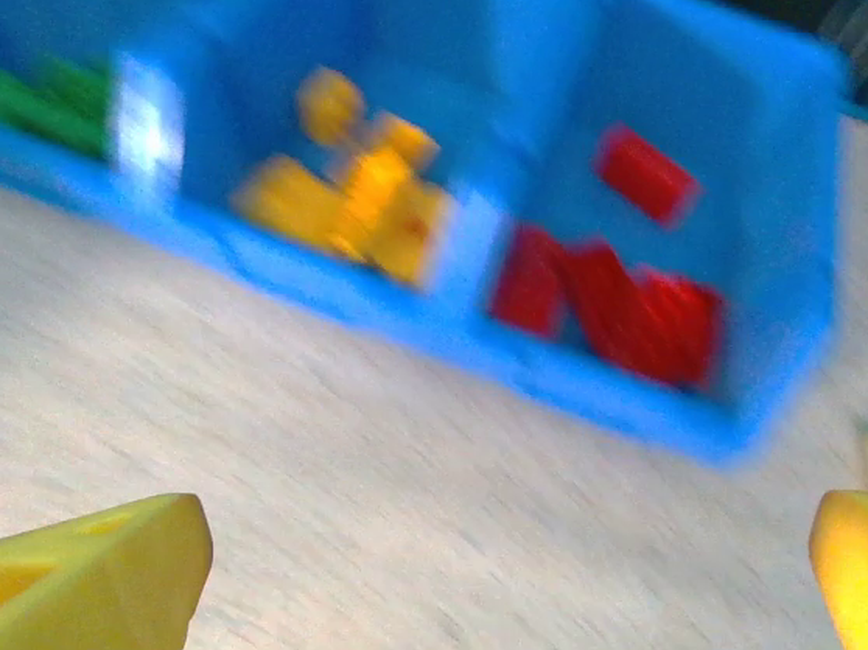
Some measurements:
the red lego near (655, 184) width ... 3.5 centimetres
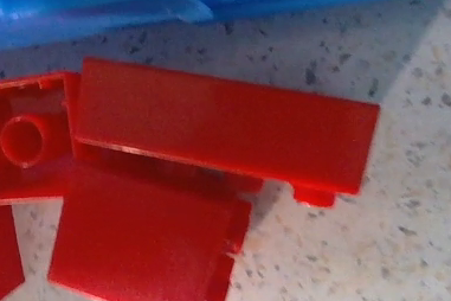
the long red plastic brick near (307, 141) width ... 1.9 centimetres
